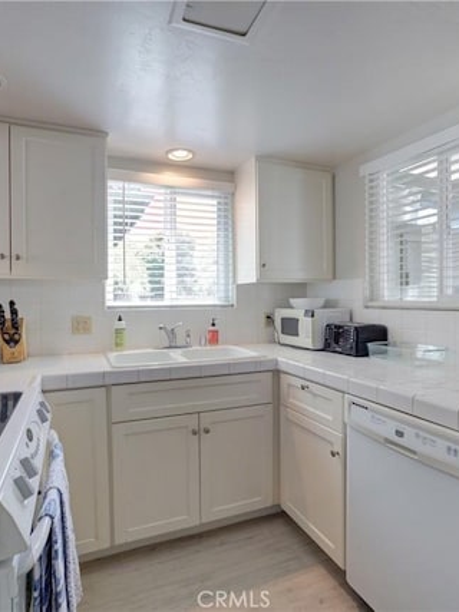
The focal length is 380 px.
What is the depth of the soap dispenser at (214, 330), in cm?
251.8
